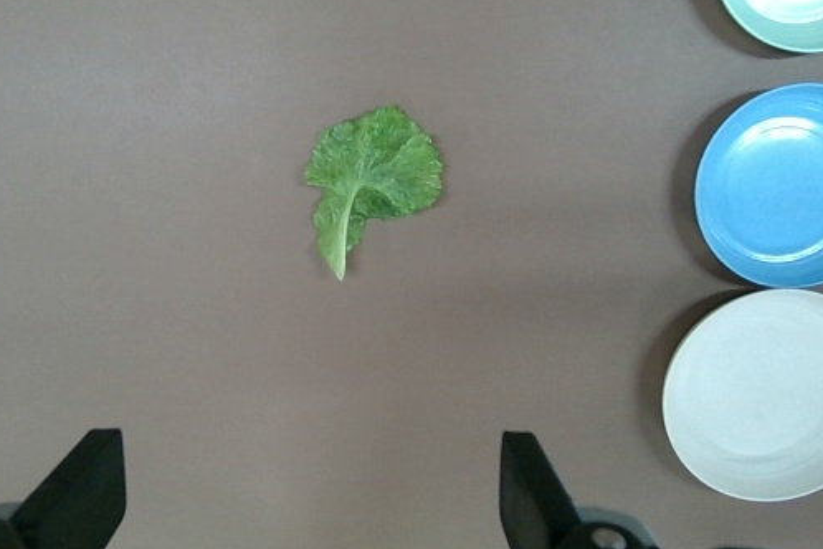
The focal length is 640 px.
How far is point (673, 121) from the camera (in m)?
0.627
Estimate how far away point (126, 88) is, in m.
0.630
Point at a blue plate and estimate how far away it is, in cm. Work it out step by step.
Position in the image: (785, 177)
Edges: (785, 86), (785, 286)
Size in pixels = 286 − 86 = 200 px
Real size ≈ 19.4 cm
Distance = focal length × real size ÷ size in pixels = 640 × 19.4 ÷ 200 = 62.1 cm
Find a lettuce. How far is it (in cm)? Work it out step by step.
Position in the image: (374, 161)
Edges: (314, 221), (421, 131)
Size in pixels = √((421 − 314)² + (221 − 131)²) = 140 px
Real size ≈ 13.9 cm
Distance = focal length × real size ÷ size in pixels = 640 × 13.9 ÷ 140 = 63.5 cm
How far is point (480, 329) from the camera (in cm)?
66.0
